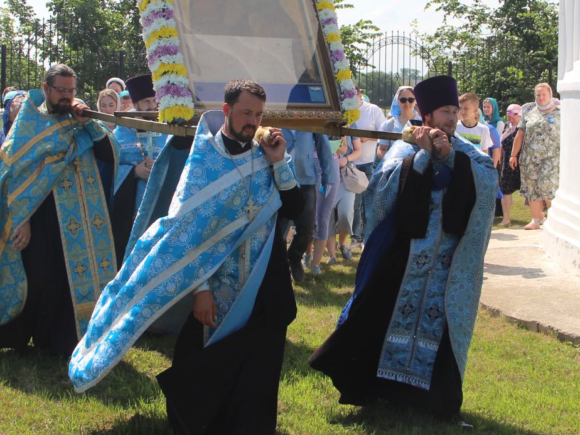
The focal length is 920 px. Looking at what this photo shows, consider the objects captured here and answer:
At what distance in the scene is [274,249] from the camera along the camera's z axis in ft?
14.5

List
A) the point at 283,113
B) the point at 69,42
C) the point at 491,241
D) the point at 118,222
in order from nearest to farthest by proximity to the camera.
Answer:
the point at 283,113 < the point at 118,222 < the point at 491,241 < the point at 69,42

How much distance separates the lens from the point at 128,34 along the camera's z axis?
1888 centimetres

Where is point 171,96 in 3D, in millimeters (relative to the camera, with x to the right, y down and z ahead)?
(-667, -682, 5168)

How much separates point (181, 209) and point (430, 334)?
4.78 feet

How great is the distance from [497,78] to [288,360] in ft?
49.4

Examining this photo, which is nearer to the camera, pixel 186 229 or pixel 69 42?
pixel 186 229

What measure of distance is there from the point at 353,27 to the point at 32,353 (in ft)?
48.4

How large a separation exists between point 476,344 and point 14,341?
9.73ft

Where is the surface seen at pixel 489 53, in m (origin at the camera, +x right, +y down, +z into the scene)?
(4.29, -3.53, 19.48)

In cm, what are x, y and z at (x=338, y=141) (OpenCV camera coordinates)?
(42, -66, 798)

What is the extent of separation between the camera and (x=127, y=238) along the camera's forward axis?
7.08 metres

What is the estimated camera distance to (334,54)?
5779mm

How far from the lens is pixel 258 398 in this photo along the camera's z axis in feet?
14.2

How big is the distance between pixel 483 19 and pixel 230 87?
66.4 ft

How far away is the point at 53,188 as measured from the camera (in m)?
5.86

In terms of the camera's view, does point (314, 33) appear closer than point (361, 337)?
No

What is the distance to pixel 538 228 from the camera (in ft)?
38.7

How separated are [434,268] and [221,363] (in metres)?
1.22

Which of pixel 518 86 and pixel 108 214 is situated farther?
pixel 518 86

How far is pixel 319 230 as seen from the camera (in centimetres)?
866

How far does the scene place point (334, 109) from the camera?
564 centimetres

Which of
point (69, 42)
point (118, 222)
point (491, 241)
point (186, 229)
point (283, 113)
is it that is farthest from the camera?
point (69, 42)
